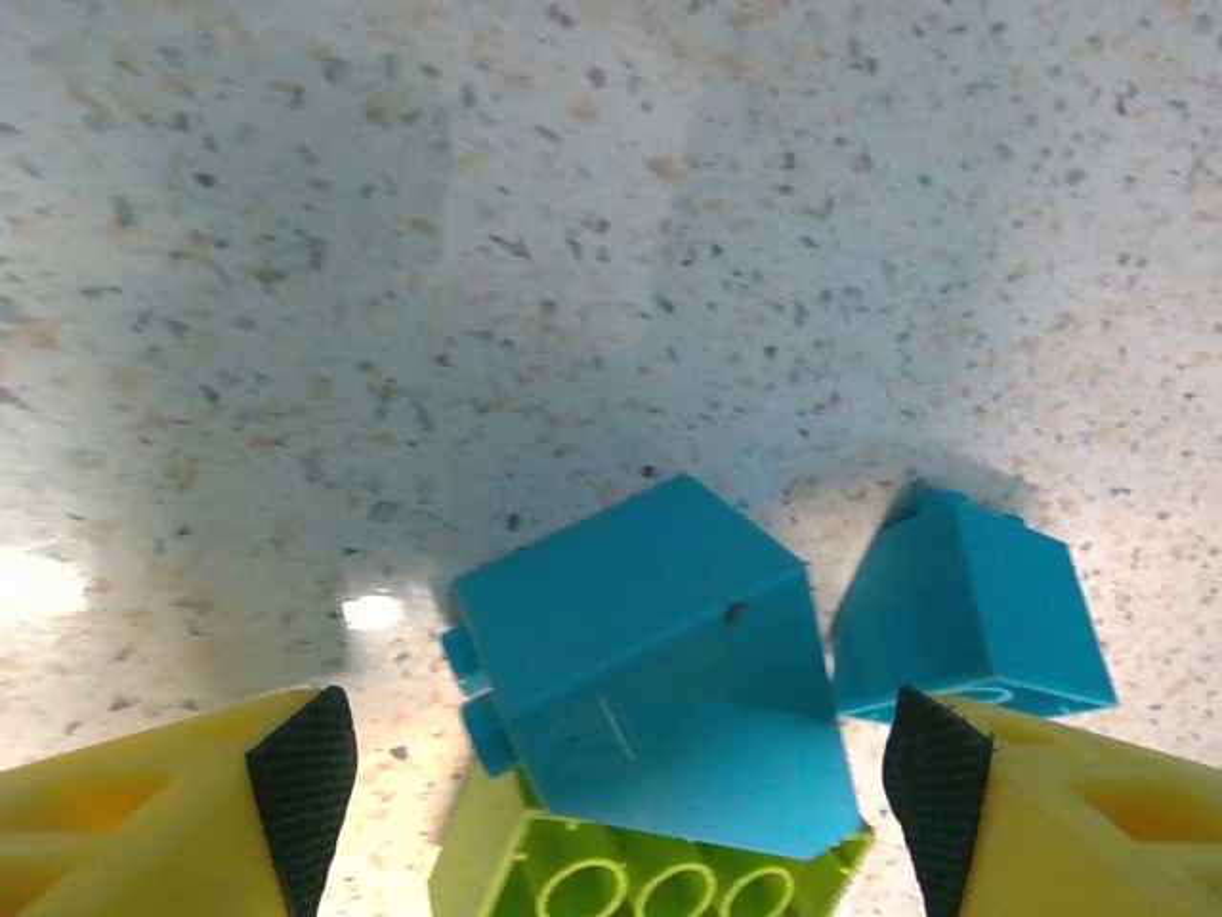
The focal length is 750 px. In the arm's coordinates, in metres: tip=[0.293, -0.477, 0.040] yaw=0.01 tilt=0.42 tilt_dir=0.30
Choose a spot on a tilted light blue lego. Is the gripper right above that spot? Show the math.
Tilted light blue lego: pixel (650, 660)
Spot straight below the gripper: (620, 730)
Offset right in the picture ~ 0.003 m
Offset up in the picture ~ 0.011 m
Picture right, in the arm's axes = (cos(yaw), sin(yaw)) = (cos(0.01), sin(0.01)) = (1.000, 0.010)
Picture up, in the arm's axes = (-sin(yaw), cos(yaw)) = (-0.010, 1.000)
Move = offset right * picture right + offset up * picture up = 0.003 * (1.000, 0.010) + 0.011 * (-0.010, 1.000) = (0.003, 0.011) m
Goal = tip + move = (0.293, -0.477) + (0.003, 0.011) = (0.296, -0.466) m
Distance to move = sqrt(0.003**2 + 0.011**2) = 0.011 m
Lined up (within 0.02 m)? 0.011 < 0.02, so yes
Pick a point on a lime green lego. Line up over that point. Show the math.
Lime green lego: pixel (611, 877)
Spot straight below the gripper: (620, 730)
Offset right in the picture ~ 0.000 m
Offset up in the picture ~ -0.028 m
Picture right, in the arm's axes = (cos(yaw), sin(yaw)) = (cos(0.01), sin(0.01)) = (1.000, 0.010)
Picture up, in the arm's axes = (-sin(yaw), cos(yaw)) = (-0.010, 1.000)
Move = offset right * picture right + offset up * picture up = 0.000 * (1.000, 0.010) + (-0.028) * (-0.010, 1.000) = (0.000, -0.028) m
Goal = tip + move = (0.293, -0.477) + (0.000, -0.028) = (0.293, -0.505) m
Distance to move = sqrt(0.000**2 + (-0.028)**2) = 0.028 m
Lined up already (within 0.02 m)? 0.028 >= 0.02, so no
